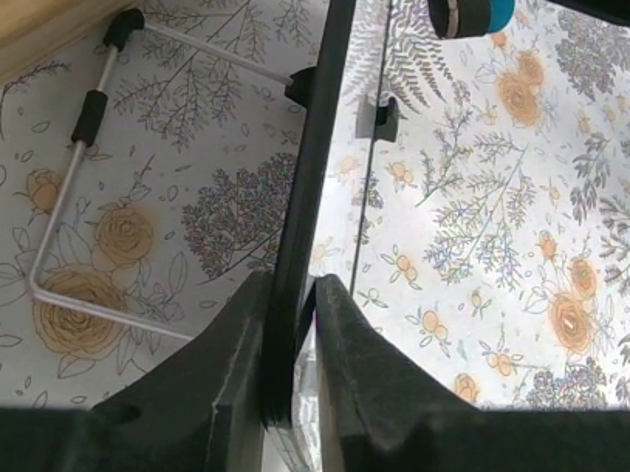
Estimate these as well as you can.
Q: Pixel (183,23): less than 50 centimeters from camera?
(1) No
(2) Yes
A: (2)
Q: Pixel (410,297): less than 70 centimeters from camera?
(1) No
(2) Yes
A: (2)
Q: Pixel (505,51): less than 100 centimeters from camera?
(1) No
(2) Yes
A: (2)
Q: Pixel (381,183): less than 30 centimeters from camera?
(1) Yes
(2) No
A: (2)
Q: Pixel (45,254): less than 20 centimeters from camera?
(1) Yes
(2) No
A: (2)
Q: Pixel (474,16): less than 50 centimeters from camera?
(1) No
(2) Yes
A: (2)
